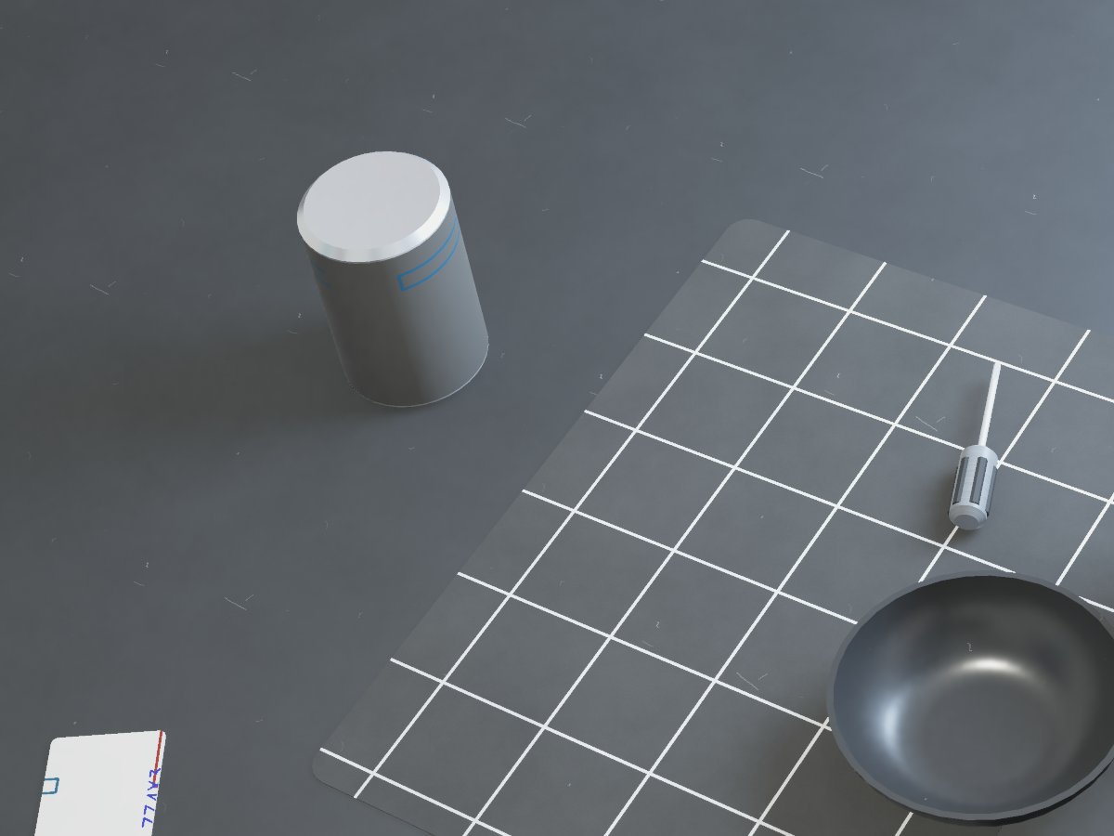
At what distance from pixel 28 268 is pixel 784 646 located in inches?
19.27

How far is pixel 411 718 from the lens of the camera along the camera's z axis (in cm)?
131.8

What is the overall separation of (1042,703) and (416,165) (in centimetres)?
39.1

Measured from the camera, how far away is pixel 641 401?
142.3 cm

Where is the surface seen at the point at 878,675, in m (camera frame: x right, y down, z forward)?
(0.139, 0.112, 1.274)

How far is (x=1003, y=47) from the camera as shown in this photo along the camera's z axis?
154.9 cm

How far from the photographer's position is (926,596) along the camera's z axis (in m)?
1.28

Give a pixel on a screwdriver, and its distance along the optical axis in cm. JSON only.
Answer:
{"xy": [976, 474], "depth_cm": 133.6}

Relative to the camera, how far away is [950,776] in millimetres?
1247

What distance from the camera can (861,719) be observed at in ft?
4.13

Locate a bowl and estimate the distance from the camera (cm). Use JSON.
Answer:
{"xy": [977, 698], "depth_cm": 127.1}

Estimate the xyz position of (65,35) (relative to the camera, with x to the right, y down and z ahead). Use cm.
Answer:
(-28.2, -21.9, 168.4)

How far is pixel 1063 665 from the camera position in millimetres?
1267

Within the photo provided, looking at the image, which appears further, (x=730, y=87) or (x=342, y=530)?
(x=730, y=87)

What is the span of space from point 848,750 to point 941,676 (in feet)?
0.25

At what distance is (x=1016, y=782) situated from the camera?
123.9 cm

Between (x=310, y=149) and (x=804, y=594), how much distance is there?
42.0 cm

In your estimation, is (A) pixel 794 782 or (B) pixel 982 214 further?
(B) pixel 982 214

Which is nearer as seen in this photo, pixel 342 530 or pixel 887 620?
pixel 887 620
